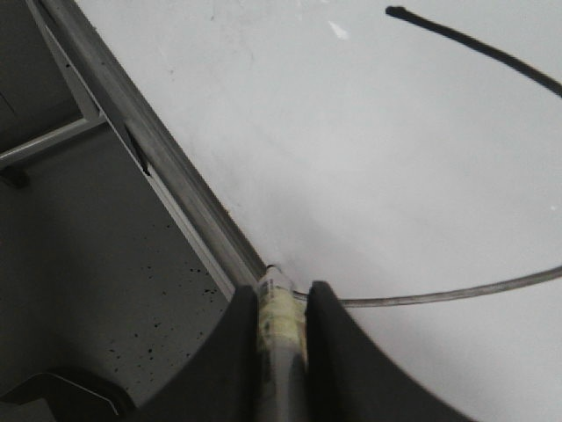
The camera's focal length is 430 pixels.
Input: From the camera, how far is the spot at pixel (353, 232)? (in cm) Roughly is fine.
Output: About 17 cm.
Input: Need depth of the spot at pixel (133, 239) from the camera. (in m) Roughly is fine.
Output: 1.02 m, roughly.
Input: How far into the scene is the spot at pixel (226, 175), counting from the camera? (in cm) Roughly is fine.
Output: Approximately 20 cm.
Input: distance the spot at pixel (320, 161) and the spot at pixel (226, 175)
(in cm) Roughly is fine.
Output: Around 5 cm, point to point.
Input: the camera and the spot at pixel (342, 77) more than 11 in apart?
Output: Nope.
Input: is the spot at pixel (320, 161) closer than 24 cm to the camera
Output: Yep.
